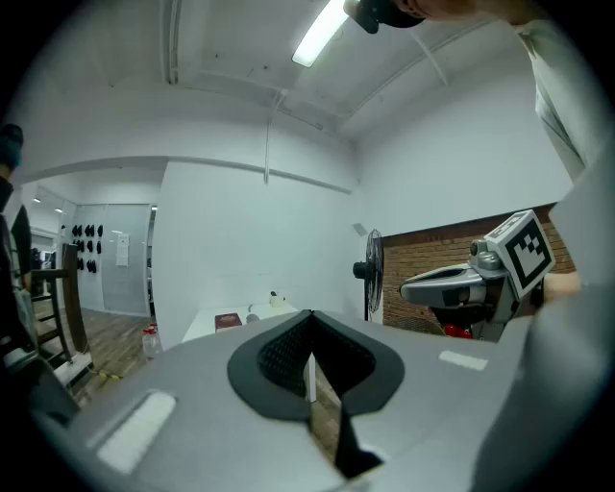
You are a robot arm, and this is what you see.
Between the spot at pixel [188, 208] and the spot at pixel [421, 213], the one that comes first in depth is the spot at pixel [188, 208].
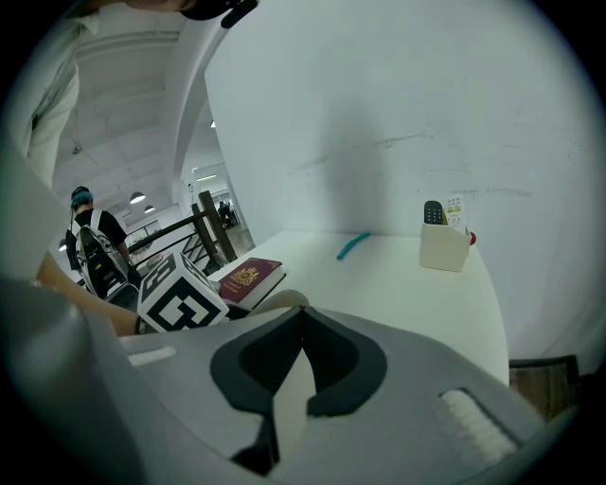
Between the spot at pixel [408, 140] and the spot at pixel [314, 330], the one that comes first in depth is the spot at pixel [314, 330].
